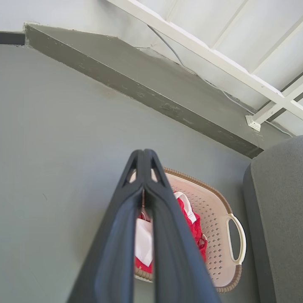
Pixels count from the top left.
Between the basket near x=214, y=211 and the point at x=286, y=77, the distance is 0.769 meters.
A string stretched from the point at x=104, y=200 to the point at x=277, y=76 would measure 0.915 meters.
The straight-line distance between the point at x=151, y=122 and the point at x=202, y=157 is 0.237 meters.
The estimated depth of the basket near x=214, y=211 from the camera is 0.530 meters.
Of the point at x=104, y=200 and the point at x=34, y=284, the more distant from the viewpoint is the point at x=104, y=200.
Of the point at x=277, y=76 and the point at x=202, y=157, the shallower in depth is the point at x=202, y=157.
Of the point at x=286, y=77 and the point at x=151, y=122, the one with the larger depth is the point at x=286, y=77.
